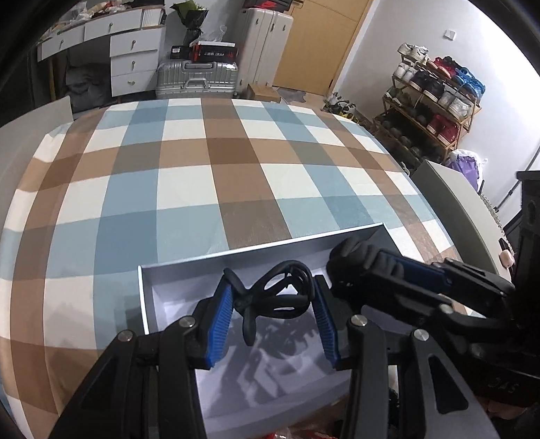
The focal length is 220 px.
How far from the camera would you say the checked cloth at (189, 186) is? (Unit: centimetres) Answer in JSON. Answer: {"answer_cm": 21.9}
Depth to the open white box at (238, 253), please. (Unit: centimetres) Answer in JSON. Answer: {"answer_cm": 11.5}
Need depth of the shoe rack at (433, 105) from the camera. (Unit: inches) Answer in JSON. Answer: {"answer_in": 39.0}
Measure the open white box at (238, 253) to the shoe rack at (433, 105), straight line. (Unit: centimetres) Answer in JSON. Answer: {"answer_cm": 164.0}
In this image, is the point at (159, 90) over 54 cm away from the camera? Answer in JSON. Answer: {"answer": true}
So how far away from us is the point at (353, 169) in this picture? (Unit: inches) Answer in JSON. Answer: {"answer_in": 13.1}
